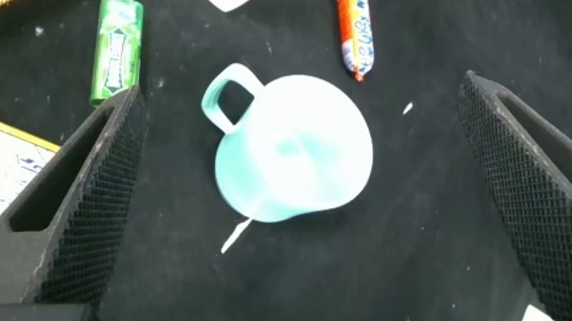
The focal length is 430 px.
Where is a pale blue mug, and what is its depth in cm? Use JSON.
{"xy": [289, 157], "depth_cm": 23.0}
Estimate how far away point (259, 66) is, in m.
0.352
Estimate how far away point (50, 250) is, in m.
0.069
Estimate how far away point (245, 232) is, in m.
0.296
